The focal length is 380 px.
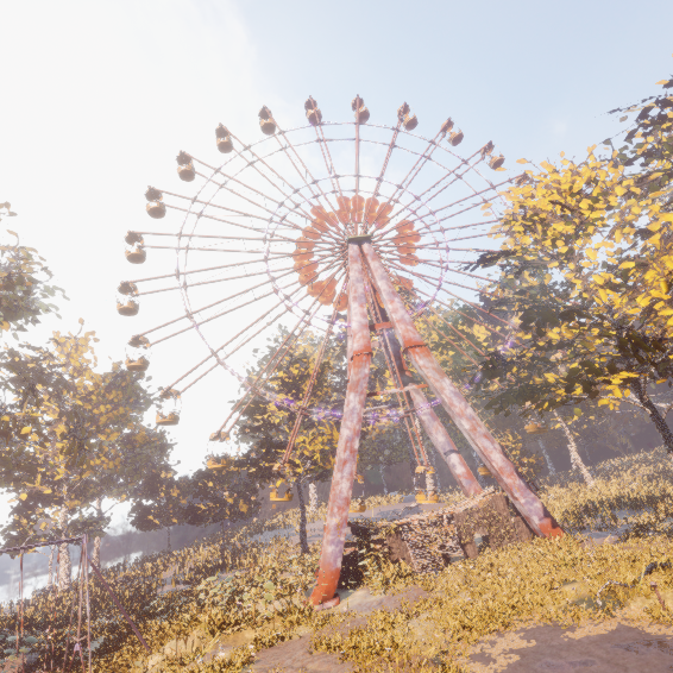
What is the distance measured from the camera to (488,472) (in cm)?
2858

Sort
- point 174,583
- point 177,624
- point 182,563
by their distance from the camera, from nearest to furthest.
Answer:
point 177,624 → point 174,583 → point 182,563

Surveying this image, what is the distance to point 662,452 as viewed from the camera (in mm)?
73635

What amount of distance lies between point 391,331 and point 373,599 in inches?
840

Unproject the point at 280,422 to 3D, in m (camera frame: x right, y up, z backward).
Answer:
(-6.47, -10.03, -43.80)

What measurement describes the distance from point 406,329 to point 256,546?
32488 millimetres

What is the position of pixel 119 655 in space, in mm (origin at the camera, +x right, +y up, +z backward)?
(-11632, -17174, -20096)

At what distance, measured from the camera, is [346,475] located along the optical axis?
80.9 feet

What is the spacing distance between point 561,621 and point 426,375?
55.7 feet

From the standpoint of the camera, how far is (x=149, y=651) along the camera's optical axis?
18.1 m

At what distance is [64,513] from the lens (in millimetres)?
46674

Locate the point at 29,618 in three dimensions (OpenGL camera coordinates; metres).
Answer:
(-22.47, -20.72, -27.67)

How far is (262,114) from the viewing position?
1776 inches

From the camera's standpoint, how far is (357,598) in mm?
21277

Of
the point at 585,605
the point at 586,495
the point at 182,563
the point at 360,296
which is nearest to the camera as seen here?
the point at 585,605

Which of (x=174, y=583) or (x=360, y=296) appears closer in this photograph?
(x=360, y=296)

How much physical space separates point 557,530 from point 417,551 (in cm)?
882

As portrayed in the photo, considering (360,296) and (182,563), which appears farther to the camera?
(182,563)

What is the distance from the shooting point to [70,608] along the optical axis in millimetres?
34240

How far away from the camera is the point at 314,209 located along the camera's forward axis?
1509 inches

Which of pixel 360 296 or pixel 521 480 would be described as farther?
pixel 360 296

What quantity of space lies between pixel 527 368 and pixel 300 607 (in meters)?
16.8

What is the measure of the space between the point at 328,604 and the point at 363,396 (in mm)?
12840
